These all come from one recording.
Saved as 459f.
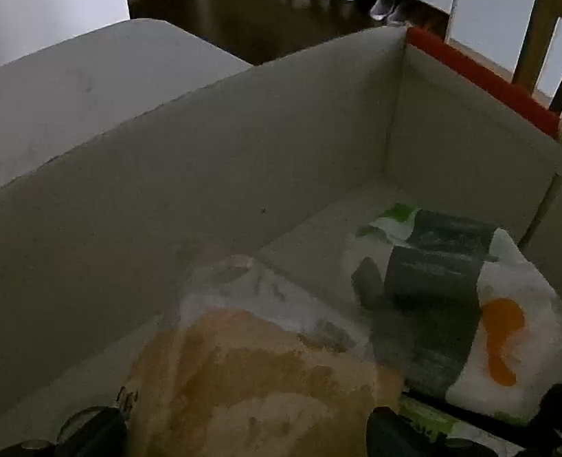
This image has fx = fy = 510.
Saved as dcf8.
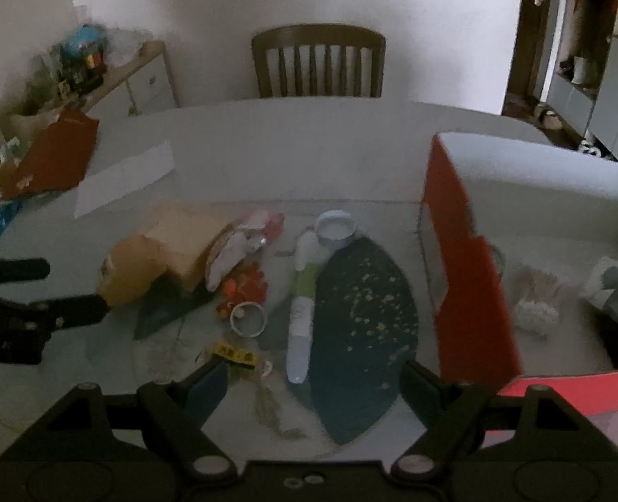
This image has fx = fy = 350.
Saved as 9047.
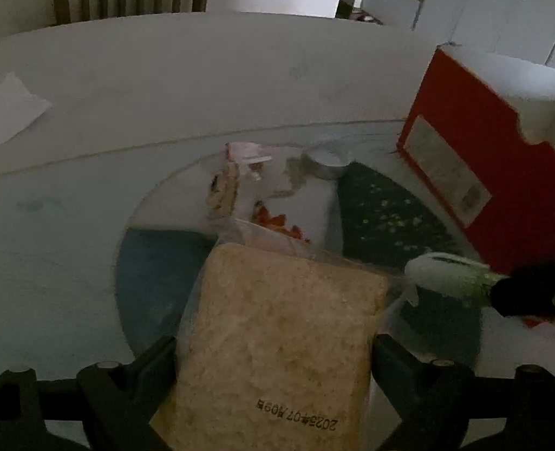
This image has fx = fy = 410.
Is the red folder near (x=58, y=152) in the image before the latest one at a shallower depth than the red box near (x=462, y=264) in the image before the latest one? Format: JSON {"estimate": false}
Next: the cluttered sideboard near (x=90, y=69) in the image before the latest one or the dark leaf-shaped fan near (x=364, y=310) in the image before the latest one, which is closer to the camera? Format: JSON {"estimate": "dark leaf-shaped fan"}
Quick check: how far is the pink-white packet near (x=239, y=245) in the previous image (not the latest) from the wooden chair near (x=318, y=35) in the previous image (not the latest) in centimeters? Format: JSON {"estimate_cm": 102}
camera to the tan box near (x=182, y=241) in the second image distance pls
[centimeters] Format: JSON {"estimate_cm": 31}
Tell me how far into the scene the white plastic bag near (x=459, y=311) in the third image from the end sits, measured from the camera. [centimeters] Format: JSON {"estimate_cm": 18}
